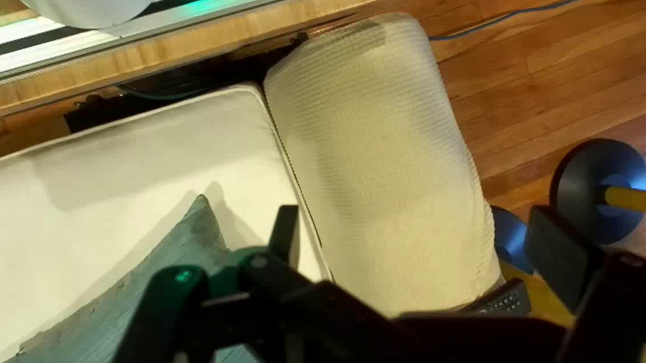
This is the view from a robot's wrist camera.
farther from camera: the point at 105,116 or the point at 509,183? Reply in plain English.
Between the point at 105,116 and the point at 509,183, the object deeper in the scene is the point at 509,183.
Depth estimate for the point at 580,225, please. Reply in plain English.
From the lens, the point at 580,225 is about 137.2 centimeters away.
I need to know if the point at 508,224 is closer than 50 centimeters to the camera.
No.
Give the depth of the point at 98,109 relative to the camera. Reply in plain English.
The image puts the point at 98,109 at a depth of 91.4 centimeters.
Tell me the distance from the viewpoint to the point at 26,174. Reply in plain English.
The camera depth at the point at 26,174 is 64.3 centimeters.
What's the z-distance of the point at 70,72 from the camera? Reply in plain English.
The estimated depth of the point at 70,72 from the camera is 40.8 centimeters.
What is the direct line distance between the point at 580,225 and the point at 70,72? Reply in plain English.
The straight-line distance between the point at 580,225 and the point at 70,72 is 147.8 centimeters.
